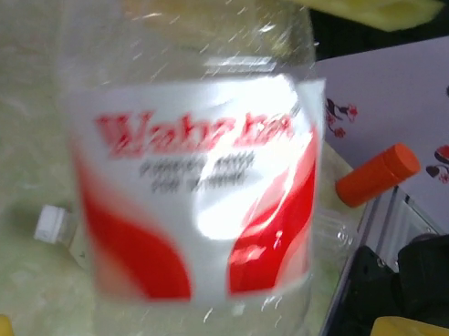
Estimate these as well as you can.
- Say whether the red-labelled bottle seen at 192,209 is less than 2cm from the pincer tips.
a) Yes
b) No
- b
